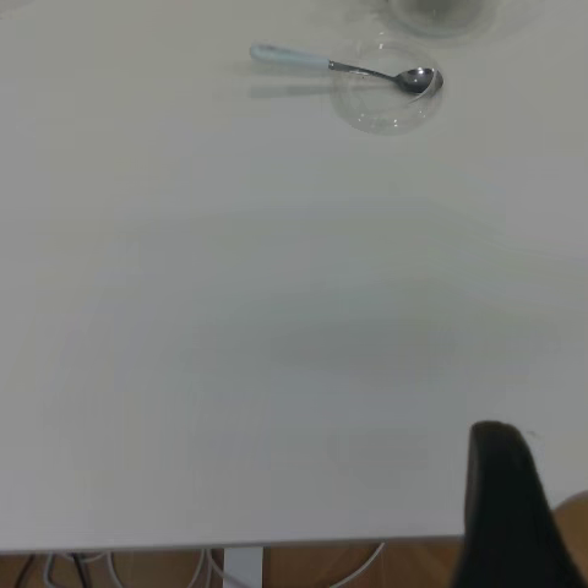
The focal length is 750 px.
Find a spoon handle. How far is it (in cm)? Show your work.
Location: (268, 54)
Edges: (250, 50), (328, 63)
Apparent size = sqrt((328 - 250)^2 + (63 - 50)^2) = 79 px
Actual size: about 6.3 cm
Depth = focal length * actual size / apparent size = 750 * 6.3 / 79 = 59.8 cm
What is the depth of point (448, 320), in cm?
50.1
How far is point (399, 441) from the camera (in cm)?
46.5
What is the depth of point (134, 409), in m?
0.48
